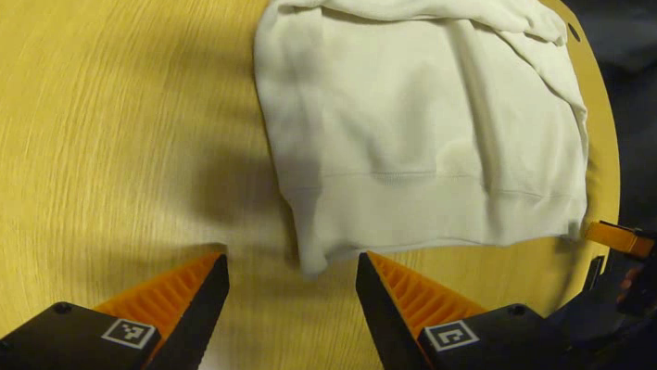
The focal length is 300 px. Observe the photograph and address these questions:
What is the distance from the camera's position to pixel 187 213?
0.143m

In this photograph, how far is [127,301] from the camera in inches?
3.37

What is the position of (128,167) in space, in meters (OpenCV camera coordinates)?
(-0.105, -0.007, 0.131)

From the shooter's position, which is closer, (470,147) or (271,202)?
(271,202)

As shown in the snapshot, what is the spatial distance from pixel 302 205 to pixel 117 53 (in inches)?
5.90

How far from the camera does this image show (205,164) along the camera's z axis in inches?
5.77

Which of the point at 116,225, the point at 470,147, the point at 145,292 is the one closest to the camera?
the point at 145,292

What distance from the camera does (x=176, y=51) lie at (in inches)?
5.49

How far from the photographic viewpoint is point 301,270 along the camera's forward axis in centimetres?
16.3

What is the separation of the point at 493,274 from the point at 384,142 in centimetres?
17.8

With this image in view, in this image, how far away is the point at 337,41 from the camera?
17.5 centimetres

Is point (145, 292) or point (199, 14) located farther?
point (199, 14)

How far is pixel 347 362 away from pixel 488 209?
0.546ft

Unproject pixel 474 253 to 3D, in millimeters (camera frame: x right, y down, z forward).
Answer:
(120, 68, 218)

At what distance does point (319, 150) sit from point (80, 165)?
13.6cm

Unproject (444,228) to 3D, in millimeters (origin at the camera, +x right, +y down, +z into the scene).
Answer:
(79, 36, 191)

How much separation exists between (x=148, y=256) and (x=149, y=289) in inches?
1.72

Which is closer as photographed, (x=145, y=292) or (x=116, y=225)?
(x=145, y=292)

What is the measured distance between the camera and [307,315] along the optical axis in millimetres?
168

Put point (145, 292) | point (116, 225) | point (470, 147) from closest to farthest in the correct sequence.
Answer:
point (145, 292)
point (116, 225)
point (470, 147)

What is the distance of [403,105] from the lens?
0.188 meters

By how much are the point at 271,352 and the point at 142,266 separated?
99 mm

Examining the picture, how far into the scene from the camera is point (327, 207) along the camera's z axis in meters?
0.163
